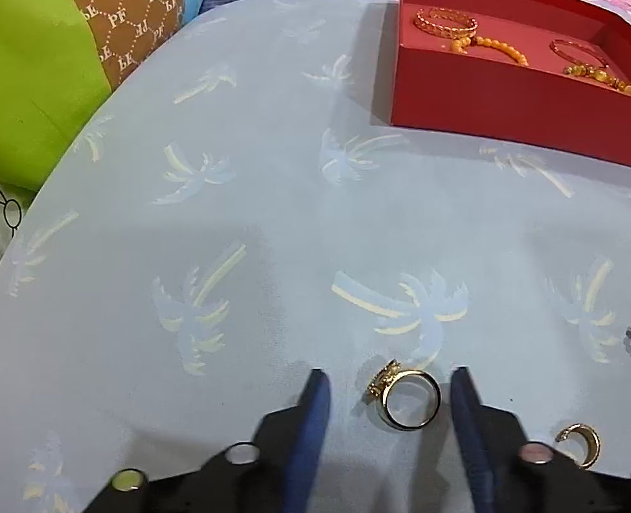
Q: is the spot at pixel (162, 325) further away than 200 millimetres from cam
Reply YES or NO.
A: NO.
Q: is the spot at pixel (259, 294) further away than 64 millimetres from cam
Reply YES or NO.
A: YES.
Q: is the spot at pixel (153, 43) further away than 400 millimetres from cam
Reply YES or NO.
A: NO.
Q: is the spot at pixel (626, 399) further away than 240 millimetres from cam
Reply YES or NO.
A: NO.
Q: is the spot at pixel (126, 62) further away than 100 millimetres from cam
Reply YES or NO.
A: YES.
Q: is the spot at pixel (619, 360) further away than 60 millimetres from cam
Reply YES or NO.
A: YES.
